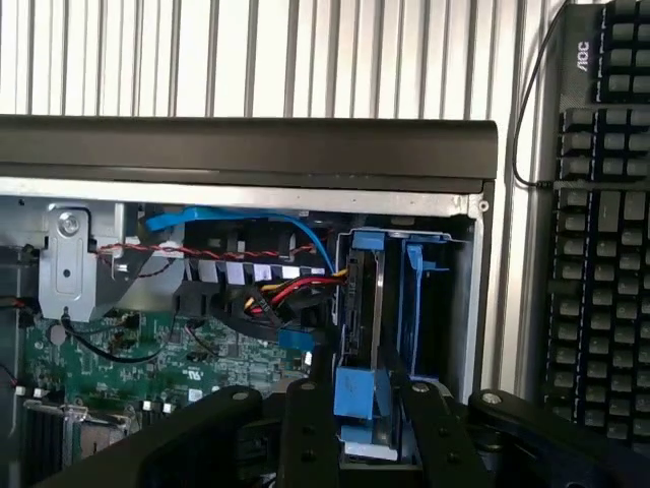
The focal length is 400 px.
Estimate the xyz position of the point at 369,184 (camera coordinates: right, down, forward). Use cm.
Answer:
(2.2, -3.1, 19.8)

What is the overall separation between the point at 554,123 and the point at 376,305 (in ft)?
0.815

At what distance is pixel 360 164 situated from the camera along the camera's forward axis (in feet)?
0.644

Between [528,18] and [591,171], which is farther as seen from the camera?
[528,18]

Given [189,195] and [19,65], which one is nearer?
[189,195]

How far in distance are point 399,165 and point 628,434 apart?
11.88 inches

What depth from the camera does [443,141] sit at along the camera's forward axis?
7.52 inches

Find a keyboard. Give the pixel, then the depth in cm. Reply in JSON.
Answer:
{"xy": [599, 225], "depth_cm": 30.7}

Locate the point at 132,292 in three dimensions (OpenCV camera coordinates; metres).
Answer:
(-0.192, 0.044, 0.397)

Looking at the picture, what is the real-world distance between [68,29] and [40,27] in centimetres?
3.1

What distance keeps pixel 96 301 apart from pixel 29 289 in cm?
15.1

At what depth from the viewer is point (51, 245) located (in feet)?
1.001

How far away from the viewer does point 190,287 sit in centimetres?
29.5

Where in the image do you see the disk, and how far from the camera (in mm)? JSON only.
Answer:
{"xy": [355, 390], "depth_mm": 215}

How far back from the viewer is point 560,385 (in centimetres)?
31.4

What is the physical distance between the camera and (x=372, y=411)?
0.215 meters

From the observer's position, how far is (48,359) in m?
0.404

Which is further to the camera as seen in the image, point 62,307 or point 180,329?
point 180,329

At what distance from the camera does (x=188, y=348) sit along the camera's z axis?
380 millimetres
